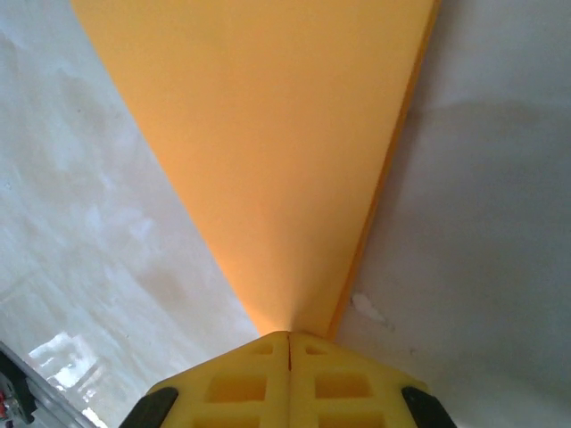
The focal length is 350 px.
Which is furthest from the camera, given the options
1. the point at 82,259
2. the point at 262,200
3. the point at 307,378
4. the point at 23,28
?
the point at 82,259

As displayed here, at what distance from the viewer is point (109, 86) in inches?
4.04

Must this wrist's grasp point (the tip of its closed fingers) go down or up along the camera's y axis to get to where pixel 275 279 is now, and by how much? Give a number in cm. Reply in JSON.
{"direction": "up", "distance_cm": 1.9}

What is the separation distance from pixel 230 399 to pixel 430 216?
55mm

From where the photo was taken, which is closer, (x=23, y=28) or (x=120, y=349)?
(x=23, y=28)

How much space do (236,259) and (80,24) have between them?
0.265 ft

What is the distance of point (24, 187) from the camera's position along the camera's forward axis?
0.16m

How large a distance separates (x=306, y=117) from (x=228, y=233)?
0.134 ft

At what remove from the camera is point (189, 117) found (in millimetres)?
91

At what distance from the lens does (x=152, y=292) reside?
0.439 ft

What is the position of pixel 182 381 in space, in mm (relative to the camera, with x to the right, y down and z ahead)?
(-20, 31, 66)

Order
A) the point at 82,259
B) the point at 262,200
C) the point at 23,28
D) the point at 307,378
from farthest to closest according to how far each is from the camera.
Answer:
1. the point at 82,259
2. the point at 23,28
3. the point at 262,200
4. the point at 307,378

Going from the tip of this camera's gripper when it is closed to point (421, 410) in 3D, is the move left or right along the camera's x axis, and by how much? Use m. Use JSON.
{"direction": "right", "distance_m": 0.022}

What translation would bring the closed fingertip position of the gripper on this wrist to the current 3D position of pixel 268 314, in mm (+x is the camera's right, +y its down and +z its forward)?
(-6, -8, 7)

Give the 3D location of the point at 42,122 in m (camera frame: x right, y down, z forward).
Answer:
(-0.091, -0.036, 0.130)

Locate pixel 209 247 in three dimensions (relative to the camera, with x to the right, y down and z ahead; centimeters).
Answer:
(-2.3, 0.9, 10.5)

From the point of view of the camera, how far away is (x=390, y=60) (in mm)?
60

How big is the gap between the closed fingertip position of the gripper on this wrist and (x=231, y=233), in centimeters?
3.5

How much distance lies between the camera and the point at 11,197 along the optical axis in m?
0.17

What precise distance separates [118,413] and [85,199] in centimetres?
14.6

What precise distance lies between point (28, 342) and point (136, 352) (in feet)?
0.51

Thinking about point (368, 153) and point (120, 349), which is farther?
point (120, 349)

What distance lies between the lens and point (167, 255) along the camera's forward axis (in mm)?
119

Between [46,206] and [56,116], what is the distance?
0.166ft

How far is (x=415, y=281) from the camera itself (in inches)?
2.92

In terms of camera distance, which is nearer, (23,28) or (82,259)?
(23,28)

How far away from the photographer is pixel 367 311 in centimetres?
8.4
